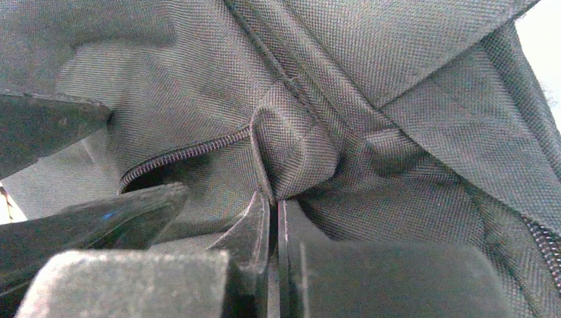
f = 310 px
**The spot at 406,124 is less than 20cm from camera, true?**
Yep

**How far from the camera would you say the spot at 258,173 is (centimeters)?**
12.6cm

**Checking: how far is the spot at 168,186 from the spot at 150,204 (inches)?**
0.7in

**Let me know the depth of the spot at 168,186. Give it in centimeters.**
12.8cm

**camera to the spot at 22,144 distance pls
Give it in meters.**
0.133m

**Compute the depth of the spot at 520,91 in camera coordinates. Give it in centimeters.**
10.1cm

